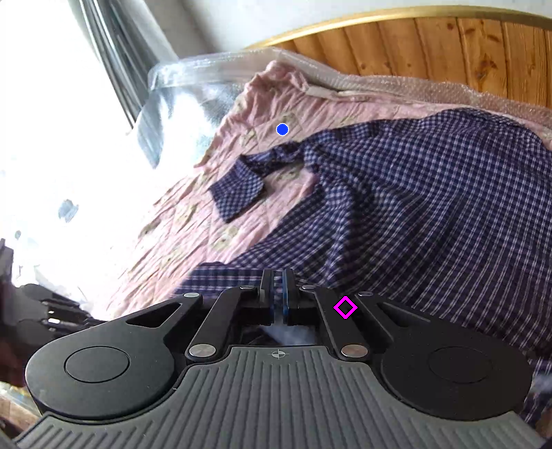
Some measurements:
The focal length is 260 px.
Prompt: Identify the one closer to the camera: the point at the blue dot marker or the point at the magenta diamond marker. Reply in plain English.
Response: In the depth comparison of the point at the blue dot marker and the point at the magenta diamond marker, the closer one is the point at the magenta diamond marker.

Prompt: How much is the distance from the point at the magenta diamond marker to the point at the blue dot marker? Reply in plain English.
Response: The point at the blue dot marker lies at a distance from the point at the magenta diamond marker of about 22.5 in.

